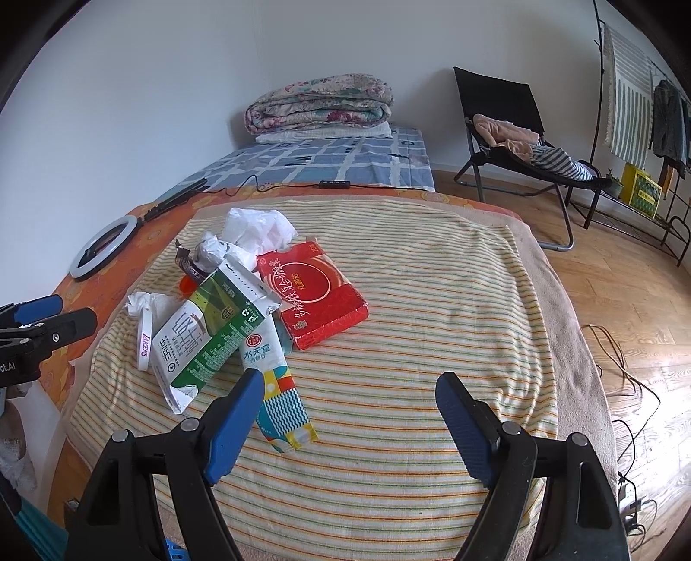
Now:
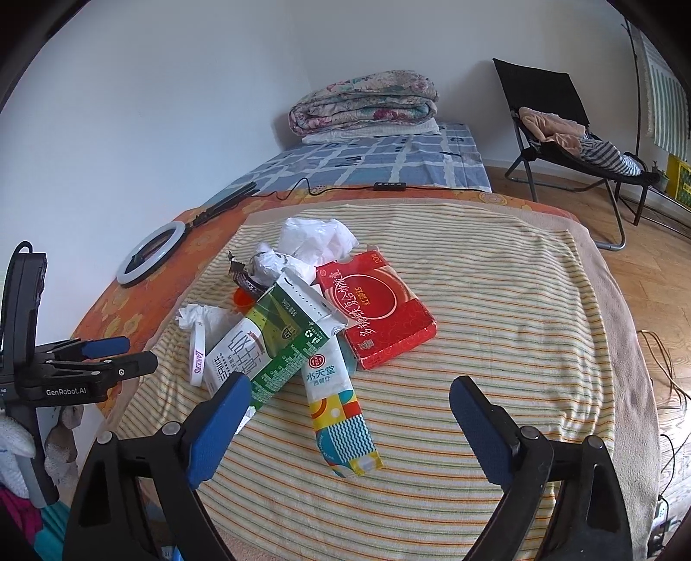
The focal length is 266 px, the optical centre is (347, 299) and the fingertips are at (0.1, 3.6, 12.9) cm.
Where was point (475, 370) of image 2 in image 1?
[408, 349]
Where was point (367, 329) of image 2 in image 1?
[302, 311]
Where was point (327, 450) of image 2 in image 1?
[264, 425]
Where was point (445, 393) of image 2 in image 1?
[378, 371]
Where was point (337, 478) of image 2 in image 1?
[277, 453]
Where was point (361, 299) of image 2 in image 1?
[297, 284]
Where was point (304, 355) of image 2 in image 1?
[241, 334]
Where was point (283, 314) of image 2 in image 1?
[223, 296]
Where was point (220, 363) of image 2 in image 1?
[165, 345]
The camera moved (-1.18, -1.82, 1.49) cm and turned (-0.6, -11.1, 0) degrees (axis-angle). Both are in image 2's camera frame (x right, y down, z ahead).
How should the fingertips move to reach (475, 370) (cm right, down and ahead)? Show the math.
In image 1: (408, 349)
Lens distortion: too large to triangulate
Depth ≈ 20.9 cm
Right of the camera ≈ 11.2 cm
Down from the camera ≈ 6.2 cm
Offset = (right, down, depth) - fingertips = (11.2, 6.2, 20.9) - (0.1, 3.6, 12.9) = (11.1, 2.6, 8.0) cm
Is that point where the fingertips would close? no
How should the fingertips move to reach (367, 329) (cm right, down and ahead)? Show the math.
In image 1: (302, 311)
Lens distortion: small
Corrected for the turn = (302, 311) rotated by (0.6, 11.1, 0) degrees = (354, 308)
Shift in y = 308 - 329 = -21 px
Pixels from centre = 308 - 299 = 9 px
Depth = (focal length · move down - pixels from centre · move ahead) / shift = (266 · (-1.82) - 9 · 1.49) / (-21) = (-484.12 - 13.41) / (-21) = -497.53 / (-21) = 23.7 cm
Right of the camera = (x - centre x) · depth / focal length = (367 - 347) · 23.7 / 266 = 1.8 cm
Down from the camera = (y - centre y) · depth / focal length = (329 - 299) · 23.7 / 266 = 2.7 cm
Offset = (right, down, depth) - fingertips = (1.8, 2.7, 23.7) - (0.1, 3.6, 12.9) = (1.7, -0.9, 10.8) cm
Is that point where the fingertips would close? no
